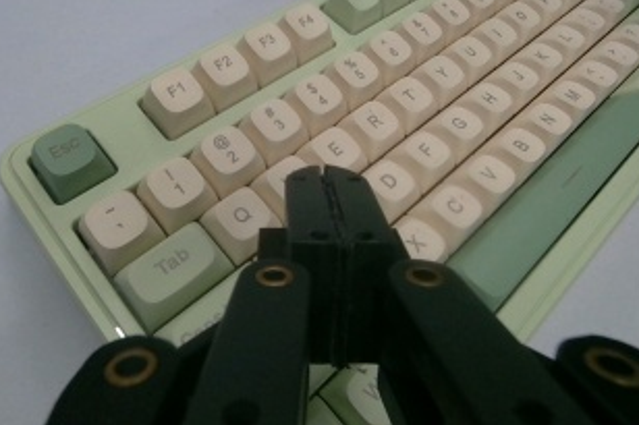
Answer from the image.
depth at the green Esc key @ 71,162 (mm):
126
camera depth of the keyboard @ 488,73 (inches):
7.0
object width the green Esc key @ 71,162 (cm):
1.8
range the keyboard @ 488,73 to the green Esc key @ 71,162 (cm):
15.6
